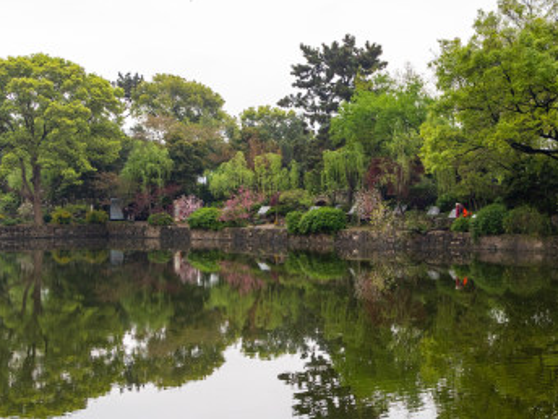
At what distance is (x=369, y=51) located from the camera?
4877 cm

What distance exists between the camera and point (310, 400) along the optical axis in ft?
21.9

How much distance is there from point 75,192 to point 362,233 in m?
21.7

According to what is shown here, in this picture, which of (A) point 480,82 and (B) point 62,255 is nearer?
(A) point 480,82

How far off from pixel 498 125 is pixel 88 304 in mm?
13958

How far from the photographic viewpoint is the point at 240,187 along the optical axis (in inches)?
1479

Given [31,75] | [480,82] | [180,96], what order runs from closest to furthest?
[480,82], [31,75], [180,96]

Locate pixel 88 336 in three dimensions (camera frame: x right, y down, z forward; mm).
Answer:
(-2596, 1787, 10579)

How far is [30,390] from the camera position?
7615mm

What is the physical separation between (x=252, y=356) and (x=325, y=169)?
25545 millimetres

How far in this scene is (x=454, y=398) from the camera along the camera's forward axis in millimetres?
6230

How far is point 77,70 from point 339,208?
17691mm

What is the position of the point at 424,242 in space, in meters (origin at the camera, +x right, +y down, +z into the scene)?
(5.77, 1.32, 27.65)

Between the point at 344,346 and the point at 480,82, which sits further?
the point at 480,82

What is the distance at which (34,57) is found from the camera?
135 feet

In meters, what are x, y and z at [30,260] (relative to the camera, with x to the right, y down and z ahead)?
(-8.68, 1.84, 27.41)

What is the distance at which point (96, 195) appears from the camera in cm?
4493

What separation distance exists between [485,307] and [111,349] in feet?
19.3

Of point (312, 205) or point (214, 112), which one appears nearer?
point (312, 205)

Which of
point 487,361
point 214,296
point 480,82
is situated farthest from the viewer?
point 480,82

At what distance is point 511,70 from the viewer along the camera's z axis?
2163 cm

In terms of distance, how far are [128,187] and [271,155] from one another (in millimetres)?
9964

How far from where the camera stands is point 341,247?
30.6 metres
